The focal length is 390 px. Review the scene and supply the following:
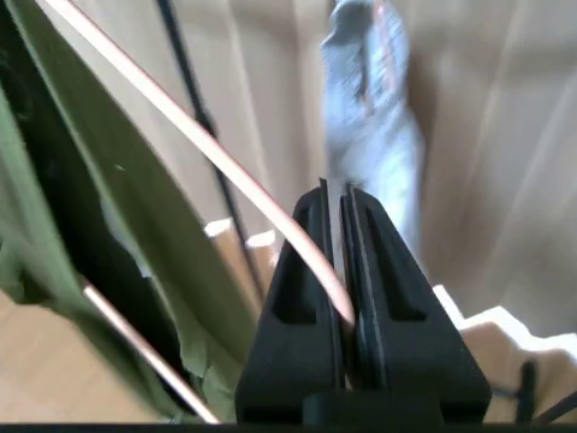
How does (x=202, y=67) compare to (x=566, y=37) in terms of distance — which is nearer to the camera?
(x=566, y=37)

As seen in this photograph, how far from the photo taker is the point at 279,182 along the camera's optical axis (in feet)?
3.582

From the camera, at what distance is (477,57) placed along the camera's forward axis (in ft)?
1.954

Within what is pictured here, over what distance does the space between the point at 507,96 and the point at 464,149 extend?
0.135 metres

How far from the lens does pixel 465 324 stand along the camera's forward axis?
1157mm

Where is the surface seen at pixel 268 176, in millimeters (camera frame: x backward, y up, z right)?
(-1086, 110, -54)

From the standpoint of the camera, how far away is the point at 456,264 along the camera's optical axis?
1008mm

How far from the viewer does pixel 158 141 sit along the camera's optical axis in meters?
1.206

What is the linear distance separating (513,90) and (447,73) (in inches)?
4.26

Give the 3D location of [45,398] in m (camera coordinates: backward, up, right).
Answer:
(-1.209, -0.559, -0.746)

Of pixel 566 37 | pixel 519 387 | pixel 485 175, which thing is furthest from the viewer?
pixel 519 387

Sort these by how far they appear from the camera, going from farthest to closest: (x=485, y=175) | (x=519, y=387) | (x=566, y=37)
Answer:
(x=519, y=387) → (x=485, y=175) → (x=566, y=37)

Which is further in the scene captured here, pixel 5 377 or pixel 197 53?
pixel 5 377

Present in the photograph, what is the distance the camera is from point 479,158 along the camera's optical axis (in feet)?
2.405

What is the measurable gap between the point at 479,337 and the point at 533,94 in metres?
0.787

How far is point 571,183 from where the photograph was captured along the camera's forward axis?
2.246ft

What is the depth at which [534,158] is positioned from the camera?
0.681 metres

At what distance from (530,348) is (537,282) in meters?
0.287

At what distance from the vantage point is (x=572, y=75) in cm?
55.3

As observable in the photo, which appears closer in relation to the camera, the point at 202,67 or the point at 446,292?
the point at 202,67

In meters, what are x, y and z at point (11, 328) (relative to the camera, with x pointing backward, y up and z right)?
(-1.371, -0.389, -0.957)

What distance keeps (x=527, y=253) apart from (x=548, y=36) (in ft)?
1.670

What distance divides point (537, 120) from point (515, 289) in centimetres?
52.3
